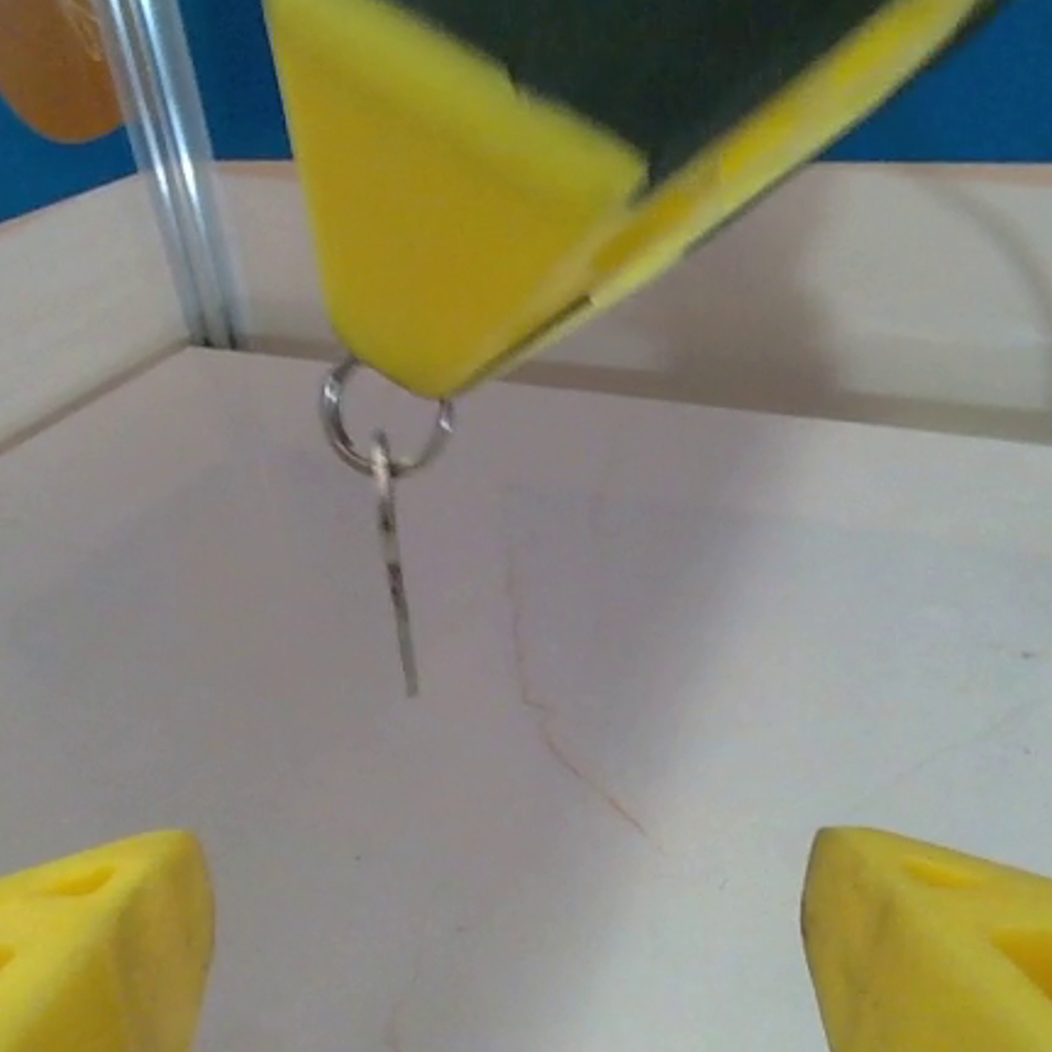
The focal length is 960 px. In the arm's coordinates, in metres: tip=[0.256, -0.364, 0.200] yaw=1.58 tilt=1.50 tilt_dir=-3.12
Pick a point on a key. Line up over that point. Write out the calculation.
Key: pixel (396, 591)
Spot straight below the gripper: below the picture
Error right in the picture ≈ -0.066 m
Error up in the picture ≈ 0.306 m
Picture right, in the arm's axes = (cos(yaw), sin(yaw)) = (cos(1.58), sin(1.58)) = (-0.009, 1.000)
Picture up, in the arm's axes = (-sin(yaw), cos(yaw)) = (-1.000, -0.009)
Move = error right × picture right + error up × picture up = -0.066 × (-0.009, 1.000) + 0.306 × (-1.000, -0.009) = (-0.305, -0.069) m
New position = tip + move = (0.256, -0.364) + (-0.305, -0.069) = (-0.049, -0.433) m
Distance to move = √((-0.305)² + (-0.069)²) = 0.313 m
Lined up to begin with (within 0.02 m)? 0.313 ≥ 0.02, so no
